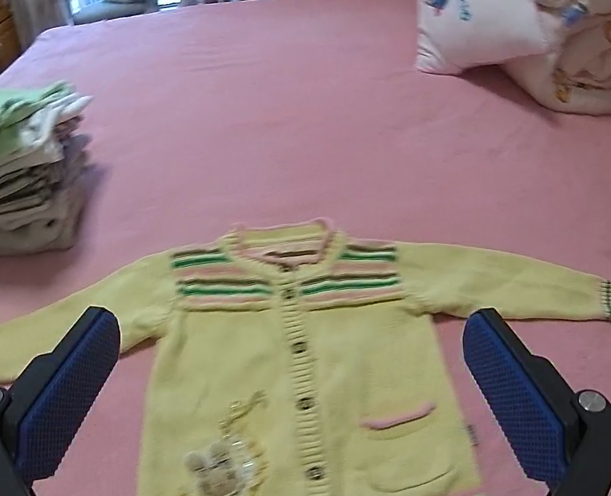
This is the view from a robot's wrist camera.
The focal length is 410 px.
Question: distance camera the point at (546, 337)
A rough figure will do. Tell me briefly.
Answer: Maybe 0.42 m.

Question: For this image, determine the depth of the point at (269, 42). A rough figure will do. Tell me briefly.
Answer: 1.03 m from the camera.

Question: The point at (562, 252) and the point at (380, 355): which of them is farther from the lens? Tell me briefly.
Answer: The point at (562, 252) lies farther out.

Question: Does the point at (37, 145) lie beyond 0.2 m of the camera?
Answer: Yes

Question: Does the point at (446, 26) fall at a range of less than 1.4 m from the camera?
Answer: Yes

